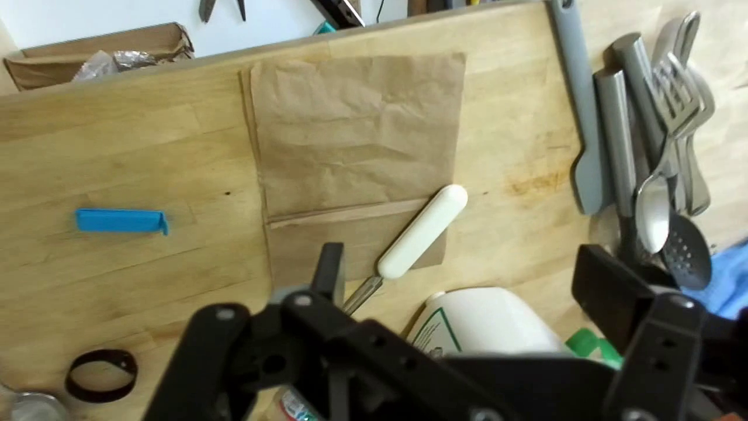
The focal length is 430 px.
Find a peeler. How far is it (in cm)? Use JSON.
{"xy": [422, 233], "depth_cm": 39.2}
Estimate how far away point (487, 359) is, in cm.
9.6
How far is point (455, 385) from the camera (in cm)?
7.6
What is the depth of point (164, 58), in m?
0.404
